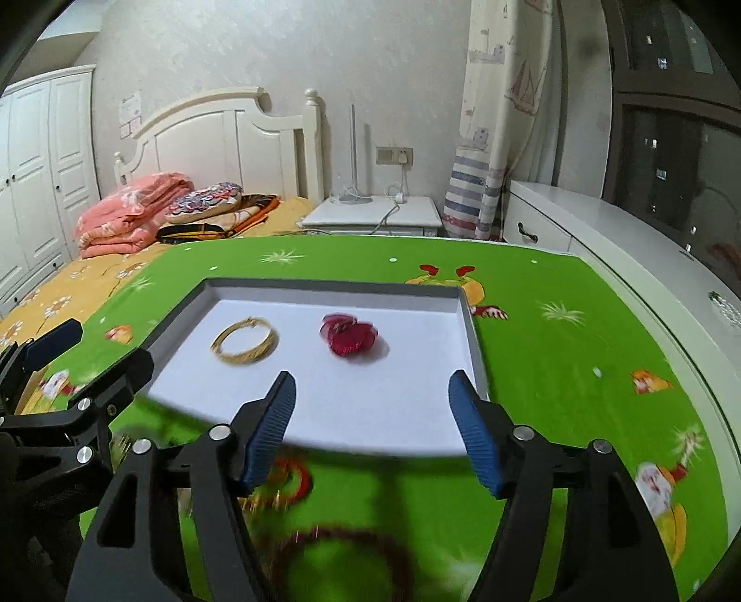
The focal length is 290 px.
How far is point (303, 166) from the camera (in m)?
1.254
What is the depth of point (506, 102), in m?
0.571
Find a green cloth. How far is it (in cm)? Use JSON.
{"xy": [559, 366], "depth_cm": 21.5}
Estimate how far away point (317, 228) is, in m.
1.034
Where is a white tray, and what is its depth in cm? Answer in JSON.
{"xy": [382, 400], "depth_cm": 19.9}
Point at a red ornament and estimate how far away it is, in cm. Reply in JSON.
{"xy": [346, 335], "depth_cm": 22.8}
